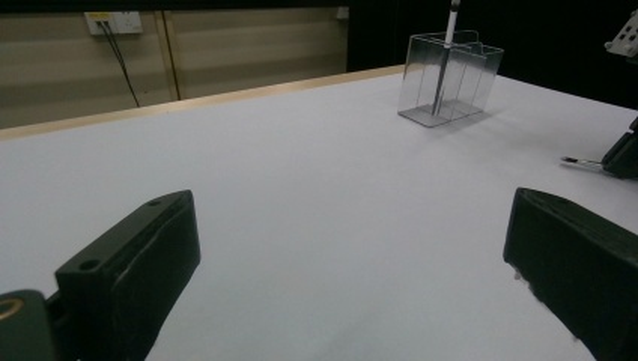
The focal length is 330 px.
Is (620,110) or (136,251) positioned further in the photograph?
(620,110)

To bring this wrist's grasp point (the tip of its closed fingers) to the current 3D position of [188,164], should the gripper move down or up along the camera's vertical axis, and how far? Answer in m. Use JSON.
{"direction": "up", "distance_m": 0.024}

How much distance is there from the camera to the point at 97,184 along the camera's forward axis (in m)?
0.28

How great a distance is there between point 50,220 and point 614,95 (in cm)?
107.4

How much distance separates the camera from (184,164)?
316mm

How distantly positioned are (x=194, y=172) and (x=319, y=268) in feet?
0.53

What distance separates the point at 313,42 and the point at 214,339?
1.79 m

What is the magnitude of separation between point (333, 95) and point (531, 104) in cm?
31.2

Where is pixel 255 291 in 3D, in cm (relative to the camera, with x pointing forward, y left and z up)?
(19.9, 3.9, -6.7)

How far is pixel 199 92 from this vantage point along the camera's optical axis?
1.54 metres

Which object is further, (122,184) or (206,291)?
(122,184)

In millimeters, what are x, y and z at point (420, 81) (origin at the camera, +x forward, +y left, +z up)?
(402, -124, 123)

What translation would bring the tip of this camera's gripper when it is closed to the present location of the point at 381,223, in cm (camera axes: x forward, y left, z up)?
(14.4, -3.9, -2.6)

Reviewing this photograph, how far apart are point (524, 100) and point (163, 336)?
1.917 feet

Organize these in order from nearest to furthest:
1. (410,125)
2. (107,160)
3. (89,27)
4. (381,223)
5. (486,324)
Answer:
(486,324), (381,223), (107,160), (410,125), (89,27)

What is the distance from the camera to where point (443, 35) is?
42.7cm

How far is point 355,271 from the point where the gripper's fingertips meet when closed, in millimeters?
116

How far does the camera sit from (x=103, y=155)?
32.2 centimetres

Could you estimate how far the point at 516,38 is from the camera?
0.94 meters

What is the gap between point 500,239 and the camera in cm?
24.7

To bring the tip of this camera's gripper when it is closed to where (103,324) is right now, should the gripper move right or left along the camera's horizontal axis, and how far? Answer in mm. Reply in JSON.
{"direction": "left", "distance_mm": 47}

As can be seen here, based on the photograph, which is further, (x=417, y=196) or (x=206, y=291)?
(x=417, y=196)

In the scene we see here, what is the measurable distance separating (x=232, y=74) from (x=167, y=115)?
127.1cm

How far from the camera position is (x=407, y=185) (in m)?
0.30

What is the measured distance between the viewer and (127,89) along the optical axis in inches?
52.16

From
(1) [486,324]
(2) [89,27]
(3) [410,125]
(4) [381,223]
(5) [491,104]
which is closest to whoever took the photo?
(1) [486,324]

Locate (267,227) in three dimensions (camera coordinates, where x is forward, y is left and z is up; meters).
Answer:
(0.247, 0.040, -0.035)
